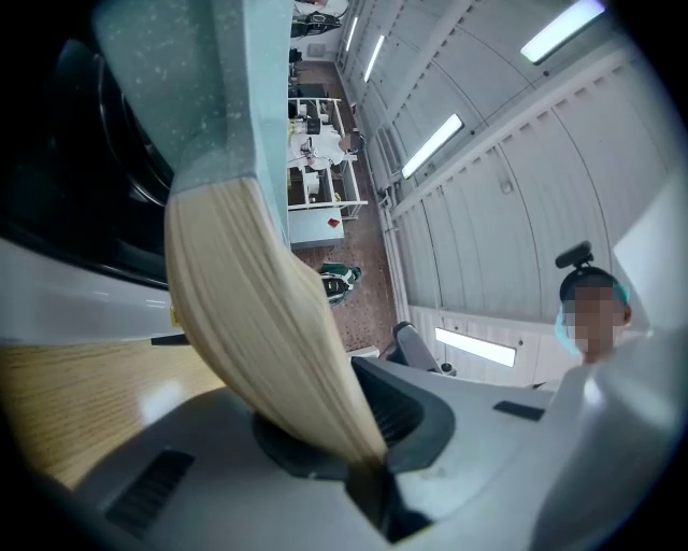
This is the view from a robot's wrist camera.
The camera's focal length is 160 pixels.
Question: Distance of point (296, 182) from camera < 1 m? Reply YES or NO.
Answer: NO

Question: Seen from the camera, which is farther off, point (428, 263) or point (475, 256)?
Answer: point (428, 263)

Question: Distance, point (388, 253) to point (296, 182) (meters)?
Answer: 2.32

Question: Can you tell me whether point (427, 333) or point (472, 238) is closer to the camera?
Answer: point (472, 238)

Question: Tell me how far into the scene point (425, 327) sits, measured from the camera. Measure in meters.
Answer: 2.82

